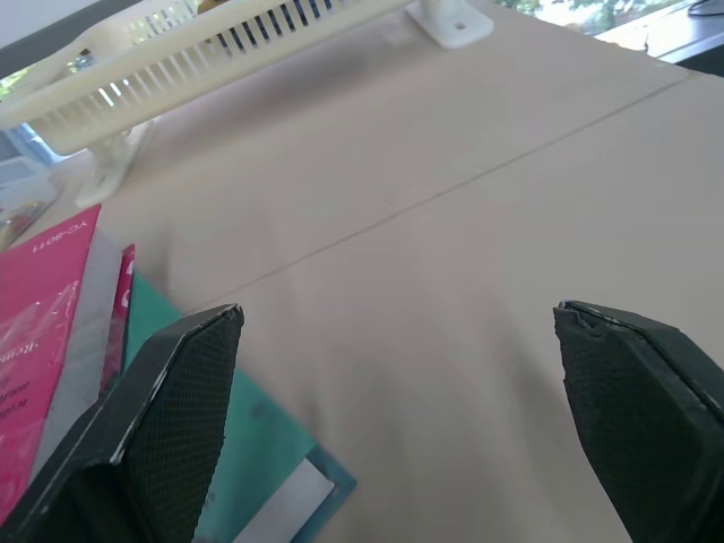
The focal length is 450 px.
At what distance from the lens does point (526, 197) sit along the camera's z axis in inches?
7.54

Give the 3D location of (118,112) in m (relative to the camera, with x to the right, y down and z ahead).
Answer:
(-0.176, -0.117, 0.324)

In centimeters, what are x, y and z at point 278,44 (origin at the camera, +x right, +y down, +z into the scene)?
(-5.6, -16.2, 31.4)

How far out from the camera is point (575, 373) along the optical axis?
9.0 cm

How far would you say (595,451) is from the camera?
0.265ft

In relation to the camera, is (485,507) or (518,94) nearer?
(485,507)

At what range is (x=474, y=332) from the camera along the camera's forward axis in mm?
154

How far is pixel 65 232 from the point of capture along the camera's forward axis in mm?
212

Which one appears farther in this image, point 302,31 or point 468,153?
point 302,31

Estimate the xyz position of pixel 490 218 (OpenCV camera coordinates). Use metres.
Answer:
(0.057, -0.023, 0.191)

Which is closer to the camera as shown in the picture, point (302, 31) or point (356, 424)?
point (356, 424)

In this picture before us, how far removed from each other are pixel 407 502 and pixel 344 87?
300mm

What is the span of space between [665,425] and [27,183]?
0.529 meters

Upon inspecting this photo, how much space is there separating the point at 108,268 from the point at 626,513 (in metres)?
0.210

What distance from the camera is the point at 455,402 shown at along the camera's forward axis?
0.139m

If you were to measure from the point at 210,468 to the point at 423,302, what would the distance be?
11.0 cm

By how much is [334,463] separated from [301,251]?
112 mm

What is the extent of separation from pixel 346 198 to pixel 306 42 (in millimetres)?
152

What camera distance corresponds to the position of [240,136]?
35.4 cm

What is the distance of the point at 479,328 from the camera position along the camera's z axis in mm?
155

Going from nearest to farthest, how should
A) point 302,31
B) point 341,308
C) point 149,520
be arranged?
point 149,520 → point 341,308 → point 302,31

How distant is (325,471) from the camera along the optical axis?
0.447 feet

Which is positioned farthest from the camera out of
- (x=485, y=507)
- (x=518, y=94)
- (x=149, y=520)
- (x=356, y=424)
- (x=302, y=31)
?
(x=302, y=31)
